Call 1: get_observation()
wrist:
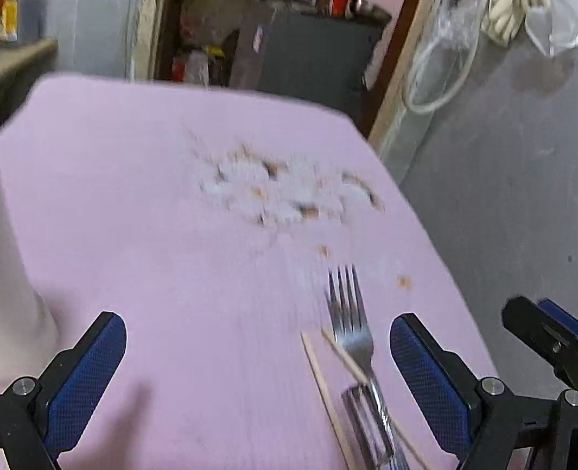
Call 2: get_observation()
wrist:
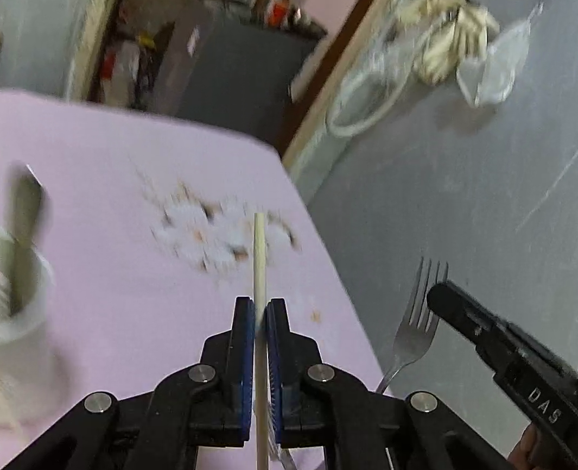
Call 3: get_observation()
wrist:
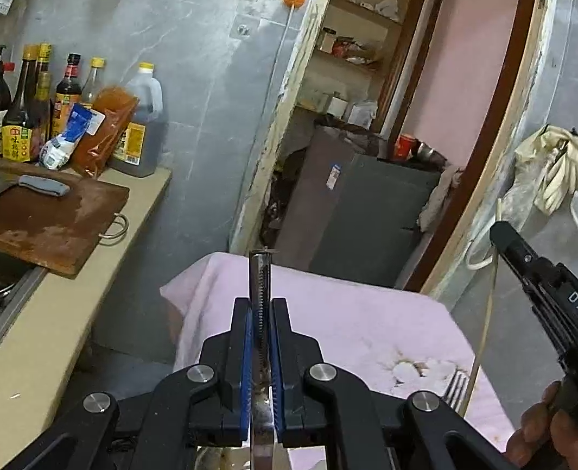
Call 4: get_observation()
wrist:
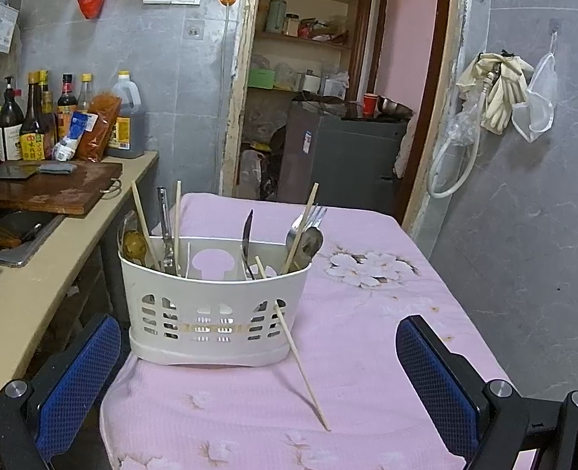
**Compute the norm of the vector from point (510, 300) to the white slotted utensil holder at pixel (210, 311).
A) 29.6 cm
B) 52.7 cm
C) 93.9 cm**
C

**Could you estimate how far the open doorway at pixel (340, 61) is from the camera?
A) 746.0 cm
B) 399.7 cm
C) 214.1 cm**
C

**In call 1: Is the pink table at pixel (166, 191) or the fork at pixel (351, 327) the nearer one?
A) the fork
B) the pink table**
A

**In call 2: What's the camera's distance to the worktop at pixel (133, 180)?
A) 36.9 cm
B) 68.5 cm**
A

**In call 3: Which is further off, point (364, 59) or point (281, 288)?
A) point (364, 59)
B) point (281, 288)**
A

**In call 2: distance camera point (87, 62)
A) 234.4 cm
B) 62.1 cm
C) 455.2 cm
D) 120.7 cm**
B

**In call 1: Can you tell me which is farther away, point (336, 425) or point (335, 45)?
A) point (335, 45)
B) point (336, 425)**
A

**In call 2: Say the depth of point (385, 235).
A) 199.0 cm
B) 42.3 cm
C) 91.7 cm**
C

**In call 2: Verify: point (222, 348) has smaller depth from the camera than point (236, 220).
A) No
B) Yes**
B

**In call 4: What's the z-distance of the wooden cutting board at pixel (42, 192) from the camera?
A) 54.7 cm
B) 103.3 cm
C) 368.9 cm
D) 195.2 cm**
A

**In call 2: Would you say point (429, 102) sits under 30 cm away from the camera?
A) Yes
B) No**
B

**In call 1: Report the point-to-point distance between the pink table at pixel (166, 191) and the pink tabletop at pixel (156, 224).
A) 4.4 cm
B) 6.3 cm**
A

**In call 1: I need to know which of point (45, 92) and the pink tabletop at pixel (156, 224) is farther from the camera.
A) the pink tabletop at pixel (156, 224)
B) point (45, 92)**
B

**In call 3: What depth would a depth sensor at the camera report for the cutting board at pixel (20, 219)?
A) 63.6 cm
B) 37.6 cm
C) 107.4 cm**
B

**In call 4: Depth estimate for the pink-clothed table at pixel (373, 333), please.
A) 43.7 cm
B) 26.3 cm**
A

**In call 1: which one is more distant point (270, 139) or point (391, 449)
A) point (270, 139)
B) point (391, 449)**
A

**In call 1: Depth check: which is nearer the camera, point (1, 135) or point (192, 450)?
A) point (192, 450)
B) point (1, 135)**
A

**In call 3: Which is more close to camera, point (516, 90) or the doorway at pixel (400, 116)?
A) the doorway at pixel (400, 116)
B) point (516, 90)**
B

